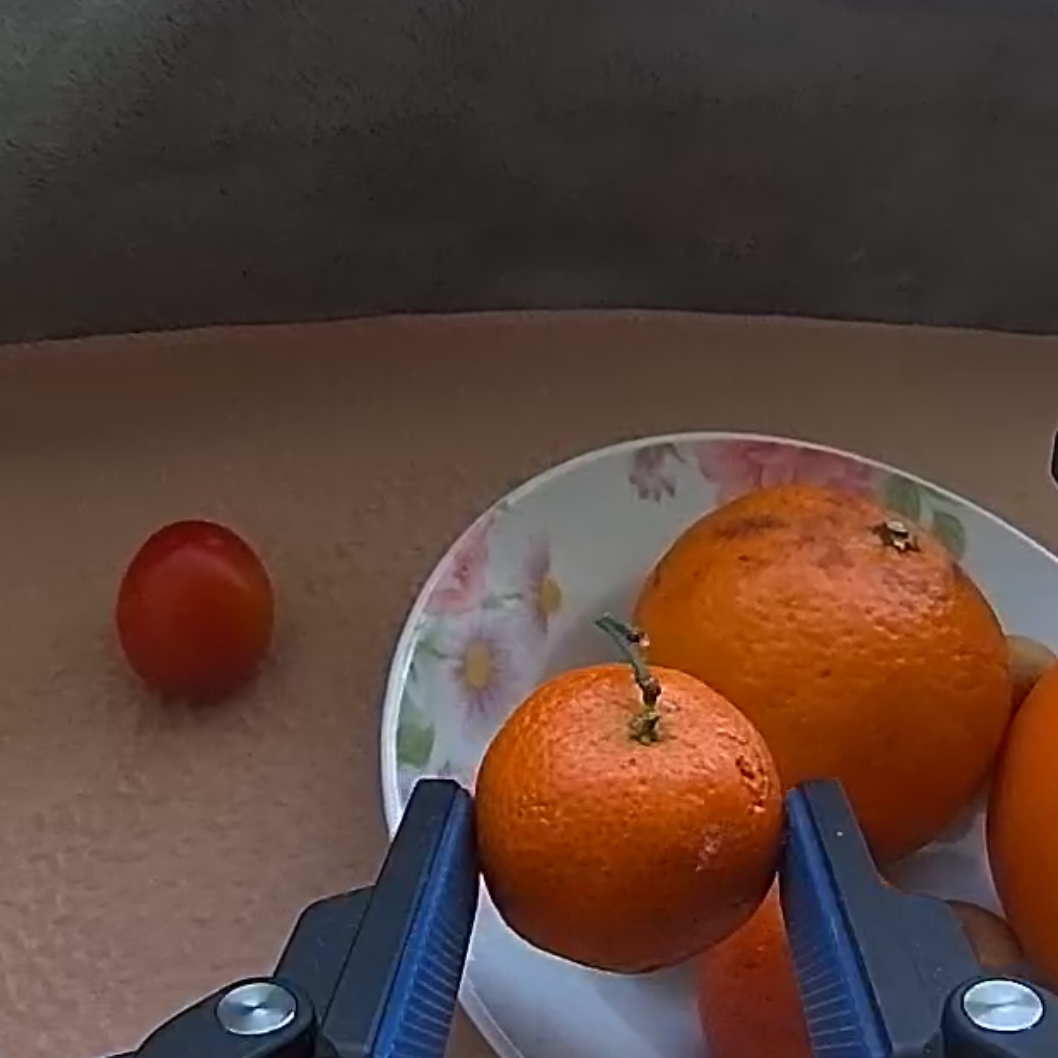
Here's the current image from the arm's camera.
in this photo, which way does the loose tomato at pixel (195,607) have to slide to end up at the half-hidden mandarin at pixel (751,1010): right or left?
right
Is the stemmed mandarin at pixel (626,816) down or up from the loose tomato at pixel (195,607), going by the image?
down
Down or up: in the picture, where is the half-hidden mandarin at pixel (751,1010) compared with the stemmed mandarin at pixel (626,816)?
down
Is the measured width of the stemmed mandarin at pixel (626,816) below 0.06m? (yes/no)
yes
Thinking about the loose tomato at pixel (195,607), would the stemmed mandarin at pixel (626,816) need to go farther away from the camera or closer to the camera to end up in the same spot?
farther
